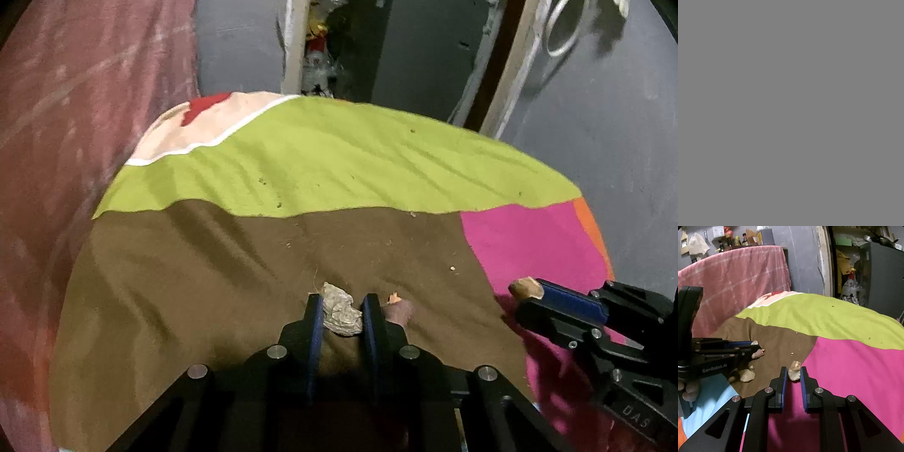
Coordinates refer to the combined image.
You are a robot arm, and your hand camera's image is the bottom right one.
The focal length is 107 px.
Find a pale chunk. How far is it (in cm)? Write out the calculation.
Location: (794, 373)
Edge pixels: (793, 381), (794, 360)
Span in the image = sqrt((794 - 793)^2 + (381 - 360)^2) = 21 px
Physical span: about 2.5 cm
Distance from the camera = focal length * physical span / span in the image = 107 * 2.5 / 21 = 12.7 cm
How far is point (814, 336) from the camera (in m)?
0.182
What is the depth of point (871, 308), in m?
0.800
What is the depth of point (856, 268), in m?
1.006
